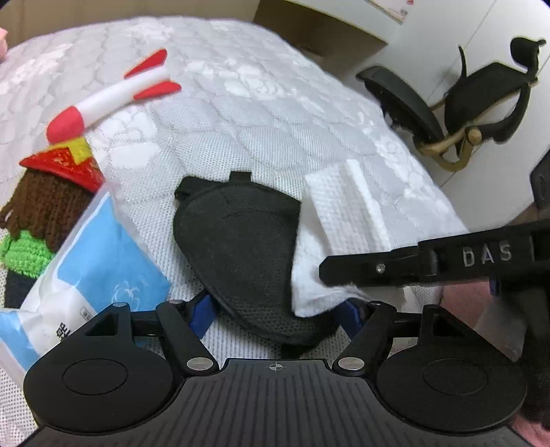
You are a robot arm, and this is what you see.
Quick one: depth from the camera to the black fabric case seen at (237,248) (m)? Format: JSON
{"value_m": 0.142}
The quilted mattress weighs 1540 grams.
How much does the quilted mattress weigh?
It weighs 1540 grams.
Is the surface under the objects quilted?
Yes, it has a quilted pattern.
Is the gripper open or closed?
The gripper looks open, with a gap between its two fingers.
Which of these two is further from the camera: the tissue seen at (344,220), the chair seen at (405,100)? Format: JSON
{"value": "chair"}
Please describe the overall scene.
A black gripper reaches over a pale quilted surface with a dark object in the middle and a crumpled white sheet beside it. Colourful items, including a red-and-white one and a blue-and-white one, lie on the left. Black curved parts of something stand on the floor at the upper right.
